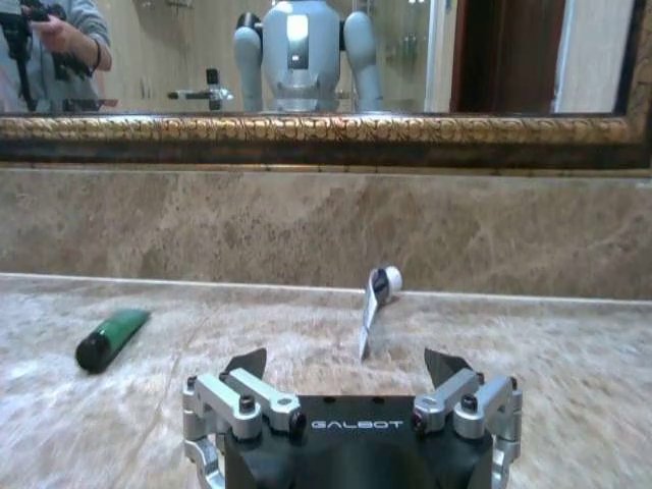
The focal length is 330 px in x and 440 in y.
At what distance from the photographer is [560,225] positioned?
1.403 ft

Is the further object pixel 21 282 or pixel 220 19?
pixel 220 19

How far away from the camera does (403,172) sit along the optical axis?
0.434m

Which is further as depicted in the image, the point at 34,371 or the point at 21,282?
the point at 21,282

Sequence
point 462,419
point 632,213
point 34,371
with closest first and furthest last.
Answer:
point 462,419
point 34,371
point 632,213

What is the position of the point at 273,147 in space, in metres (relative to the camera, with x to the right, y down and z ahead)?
(-0.074, -0.104, 0.436)

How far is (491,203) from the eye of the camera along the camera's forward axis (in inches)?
16.93

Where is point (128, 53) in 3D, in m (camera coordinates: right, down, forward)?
(-1.221, -0.910, 2.001)

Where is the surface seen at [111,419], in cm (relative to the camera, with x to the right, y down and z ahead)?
(-17.2, 9.8, 26.0)

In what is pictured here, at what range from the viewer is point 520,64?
1.122 metres

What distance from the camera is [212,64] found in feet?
8.617

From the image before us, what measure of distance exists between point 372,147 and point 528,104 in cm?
90.5

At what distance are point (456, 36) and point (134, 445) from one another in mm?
1534

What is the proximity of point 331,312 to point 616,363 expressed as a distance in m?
0.295

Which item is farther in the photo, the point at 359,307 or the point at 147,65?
the point at 147,65

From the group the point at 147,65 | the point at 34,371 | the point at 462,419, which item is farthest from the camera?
the point at 147,65

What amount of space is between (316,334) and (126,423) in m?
0.186

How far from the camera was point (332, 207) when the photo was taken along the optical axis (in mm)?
448

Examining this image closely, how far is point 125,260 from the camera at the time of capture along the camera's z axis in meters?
0.488

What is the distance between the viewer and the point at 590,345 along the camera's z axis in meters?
0.351

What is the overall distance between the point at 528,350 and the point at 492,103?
3.942ft

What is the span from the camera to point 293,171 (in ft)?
1.458

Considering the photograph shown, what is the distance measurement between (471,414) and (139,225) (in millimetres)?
488
